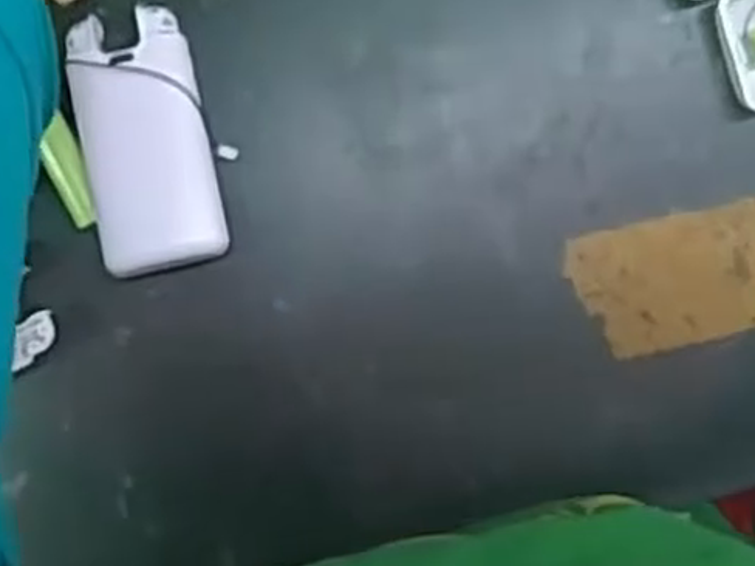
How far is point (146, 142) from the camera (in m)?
0.393
